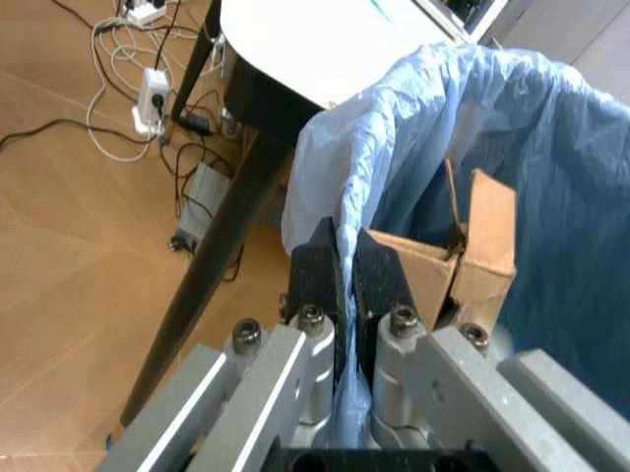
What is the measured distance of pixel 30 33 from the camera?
3.409 feet

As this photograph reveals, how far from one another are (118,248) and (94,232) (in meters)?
0.07

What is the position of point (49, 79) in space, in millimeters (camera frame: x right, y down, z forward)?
(-839, -379, 1002)

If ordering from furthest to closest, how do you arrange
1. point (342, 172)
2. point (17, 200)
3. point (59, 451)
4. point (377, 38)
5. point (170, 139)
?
1. point (170, 139)
2. point (17, 200)
3. point (59, 451)
4. point (377, 38)
5. point (342, 172)

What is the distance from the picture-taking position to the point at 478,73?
0.642 feet

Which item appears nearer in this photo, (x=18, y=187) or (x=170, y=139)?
(x=18, y=187)

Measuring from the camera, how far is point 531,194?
0.714 ft

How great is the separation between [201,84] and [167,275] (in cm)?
73.2

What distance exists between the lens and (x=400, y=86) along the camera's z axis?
16.9 centimetres

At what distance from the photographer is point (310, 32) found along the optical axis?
25.7 cm

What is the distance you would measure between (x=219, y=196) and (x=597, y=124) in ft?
3.46

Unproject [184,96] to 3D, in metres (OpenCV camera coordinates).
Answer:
(-0.418, -0.343, 1.026)

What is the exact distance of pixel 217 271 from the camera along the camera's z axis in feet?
1.42

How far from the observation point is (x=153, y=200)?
1019 millimetres

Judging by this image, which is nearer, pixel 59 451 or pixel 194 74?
pixel 59 451

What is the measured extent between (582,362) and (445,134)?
0.477 feet

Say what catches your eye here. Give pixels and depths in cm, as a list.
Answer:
- trash bin (512,147): 21.5 cm

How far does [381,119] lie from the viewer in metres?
0.15
